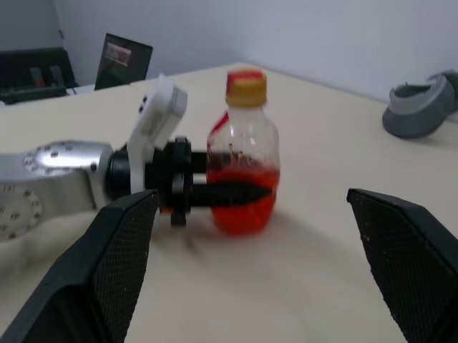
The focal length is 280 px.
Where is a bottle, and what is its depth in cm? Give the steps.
Location: (242, 143)
Endpoints: (207, 153), (278, 153)
Apparent span = 278 - 207 = 71 px
Physical span ≈ 6.0 cm
Distance = focal length · physical span / apparent span = 280 · 6.0 / 71 = 23.7 cm
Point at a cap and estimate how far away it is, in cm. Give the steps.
Location: (247, 83)
Endpoints: (227, 88), (266, 88)
Apparent span = 266 - 227 = 39 px
Physical span ≈ 2.9 cm
Distance = focal length · physical span / apparent span = 280 · 2.9 / 39 = 20.8 cm
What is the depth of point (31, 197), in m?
0.21
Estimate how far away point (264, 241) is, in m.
0.27
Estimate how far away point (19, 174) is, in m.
0.21
